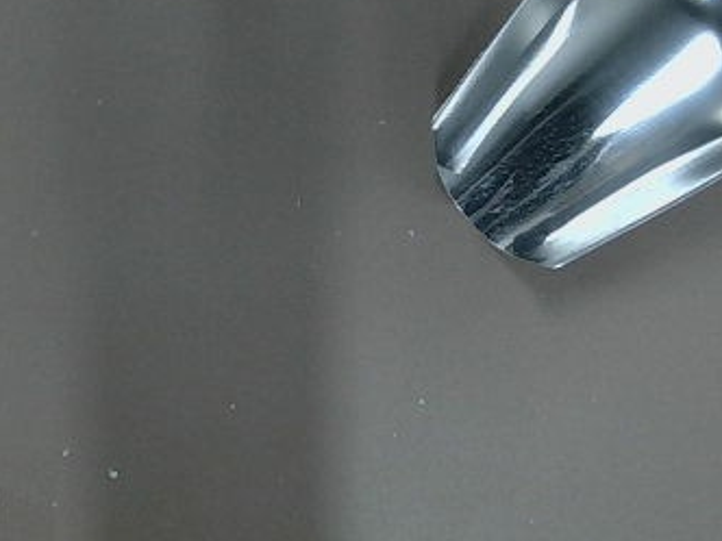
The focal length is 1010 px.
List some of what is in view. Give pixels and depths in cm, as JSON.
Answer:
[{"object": "metal scoop", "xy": [636, 101], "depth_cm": 34.1}]

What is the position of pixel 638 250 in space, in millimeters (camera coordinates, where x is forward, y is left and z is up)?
(369, -104, 7)

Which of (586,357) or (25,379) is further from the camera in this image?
(25,379)

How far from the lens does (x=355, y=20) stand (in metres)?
0.377

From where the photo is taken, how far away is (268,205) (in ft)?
1.260

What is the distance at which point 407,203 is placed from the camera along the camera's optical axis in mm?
378

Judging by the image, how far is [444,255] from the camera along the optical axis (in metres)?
0.377

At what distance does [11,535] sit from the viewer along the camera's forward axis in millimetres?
400

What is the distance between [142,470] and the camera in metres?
0.394

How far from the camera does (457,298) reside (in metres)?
0.377

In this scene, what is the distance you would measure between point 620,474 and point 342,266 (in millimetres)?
131

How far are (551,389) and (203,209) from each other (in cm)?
14.7

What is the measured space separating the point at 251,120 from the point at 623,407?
177 mm

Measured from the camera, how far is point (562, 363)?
37.3 centimetres

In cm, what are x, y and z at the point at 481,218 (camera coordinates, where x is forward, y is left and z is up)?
(36.5, -4.4, 1.9)

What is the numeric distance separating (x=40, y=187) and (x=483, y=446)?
19.3 cm

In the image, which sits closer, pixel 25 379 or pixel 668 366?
pixel 668 366
